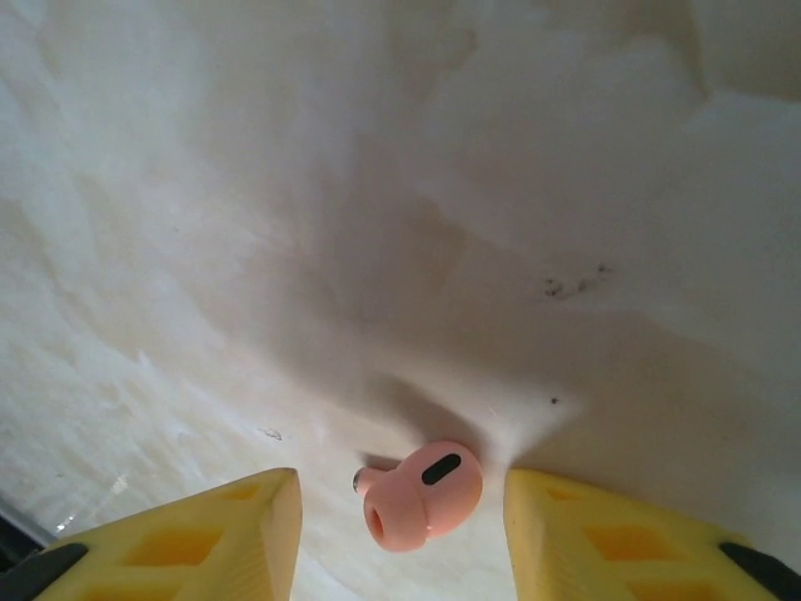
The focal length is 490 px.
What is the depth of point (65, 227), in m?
0.123
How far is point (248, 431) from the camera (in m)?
0.126
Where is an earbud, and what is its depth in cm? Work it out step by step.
Position in the image: (423, 492)
Endpoints: (364, 517), (482, 474)
Apparent size = sqrt((482 - 364)**2 + (517 - 474)**2) = 126 px
Actual size ~ 2.3 cm
Depth = focal length * actual size / apparent size = 490 * 2.3 / 126 = 8.9 cm
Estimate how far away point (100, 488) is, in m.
0.201
